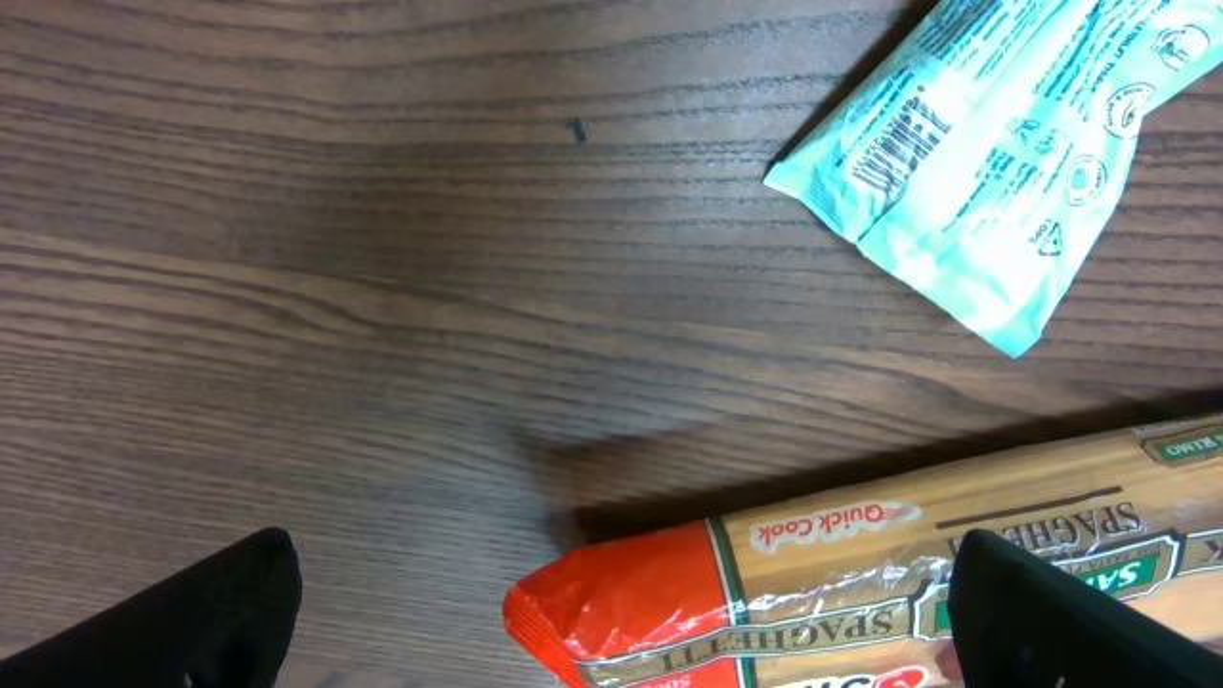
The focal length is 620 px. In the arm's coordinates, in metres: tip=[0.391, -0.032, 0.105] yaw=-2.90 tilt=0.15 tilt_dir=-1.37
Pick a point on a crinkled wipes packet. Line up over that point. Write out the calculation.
Crinkled wipes packet: pixel (962, 169)
Spot straight below the gripper: (609, 345)
Gap right in the picture ≈ 0.090 m
Gap up in the picture ≈ 0.057 m
Picture right, in the arm's axes = (cos(yaw), sin(yaw)) = (cos(-2.90), sin(-2.90)) = (-0.971, -0.239)
Picture up, in the arm's axes = (-sin(yaw), cos(yaw)) = (0.239, -0.971)
Move = gap right × picture right + gap up × picture up = 0.090 × (-0.971, -0.239) + 0.057 × (0.239, -0.971) = (-0.074, -0.077) m
Goal = tip + move = (0.391, -0.032) + (-0.074, -0.077) = (0.317, -0.109) m
Distance to move = √((-0.074)² + (-0.077)²) = 0.107 m
Lined up before moving (within 0.02 m)? 0.107 ≥ 0.02, so no
